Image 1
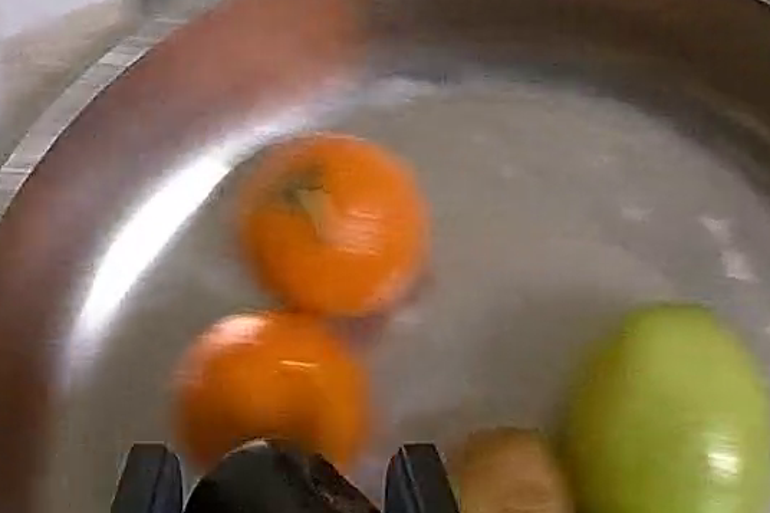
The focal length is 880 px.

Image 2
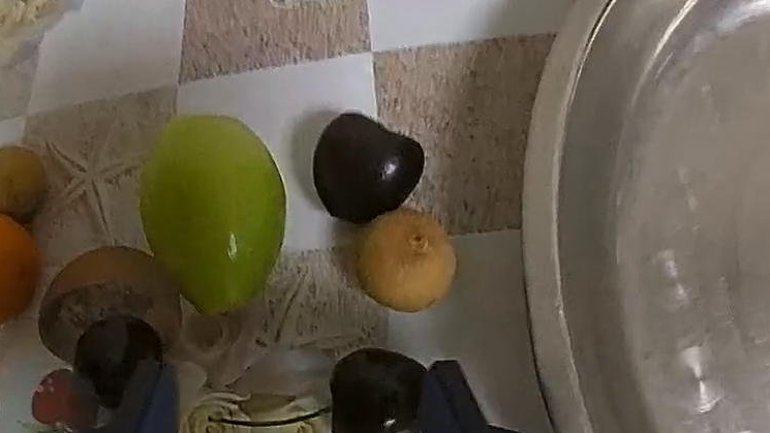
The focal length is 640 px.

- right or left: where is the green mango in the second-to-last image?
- right
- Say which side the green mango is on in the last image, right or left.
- left
